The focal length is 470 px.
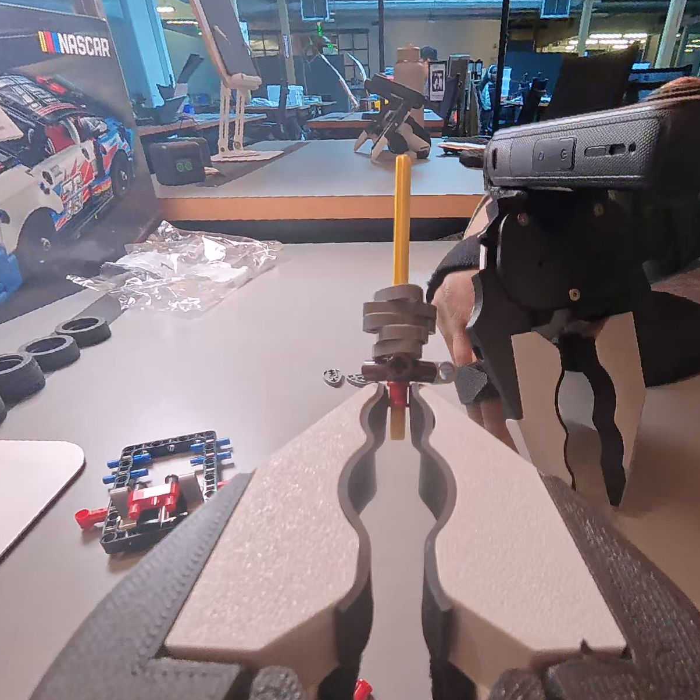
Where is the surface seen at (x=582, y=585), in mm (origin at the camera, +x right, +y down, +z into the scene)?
(36, 37, 64)

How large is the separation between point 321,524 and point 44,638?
0.194 meters

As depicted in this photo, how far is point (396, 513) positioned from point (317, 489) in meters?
0.171

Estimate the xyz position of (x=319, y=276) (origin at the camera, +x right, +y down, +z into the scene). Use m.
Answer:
(-0.033, -0.087, 0.635)

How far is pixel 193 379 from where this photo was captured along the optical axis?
402 mm

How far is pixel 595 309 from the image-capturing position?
23.0cm

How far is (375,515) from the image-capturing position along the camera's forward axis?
0.805 ft

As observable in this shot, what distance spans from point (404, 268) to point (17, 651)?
0.725 feet

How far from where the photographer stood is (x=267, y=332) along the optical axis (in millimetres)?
483

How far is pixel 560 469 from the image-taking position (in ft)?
0.708

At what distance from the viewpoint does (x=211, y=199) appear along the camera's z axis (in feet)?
2.532

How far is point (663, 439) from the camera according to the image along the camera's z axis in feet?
0.930

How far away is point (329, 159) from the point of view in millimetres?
1222

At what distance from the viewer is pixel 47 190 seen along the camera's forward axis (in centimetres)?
58.3

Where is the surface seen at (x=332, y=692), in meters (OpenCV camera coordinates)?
(-0.007, 0.130, 0.160)
